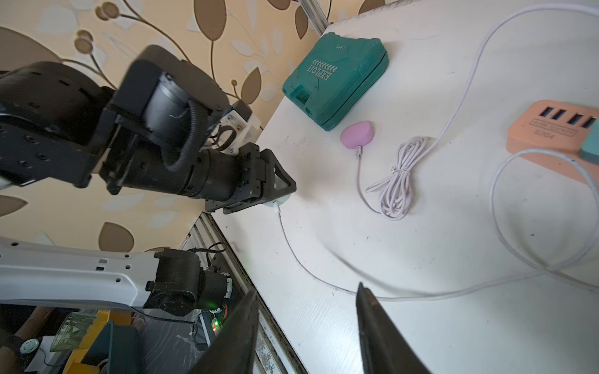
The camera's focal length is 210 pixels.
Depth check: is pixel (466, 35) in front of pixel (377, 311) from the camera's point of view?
no
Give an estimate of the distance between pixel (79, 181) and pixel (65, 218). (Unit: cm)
The direct distance between pixel (79, 181) and pixel (65, 218) works out to 49.8 cm.
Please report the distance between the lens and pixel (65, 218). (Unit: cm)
The range from the camera to pixel (65, 218) is 49.2 cm.
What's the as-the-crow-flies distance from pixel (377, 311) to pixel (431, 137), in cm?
The vector from pixel (377, 311) to pixel (431, 137) has a length of 29.8 cm.
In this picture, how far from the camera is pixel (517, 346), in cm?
Pixel (517, 346) lies at roughly 18.0 cm from the camera.
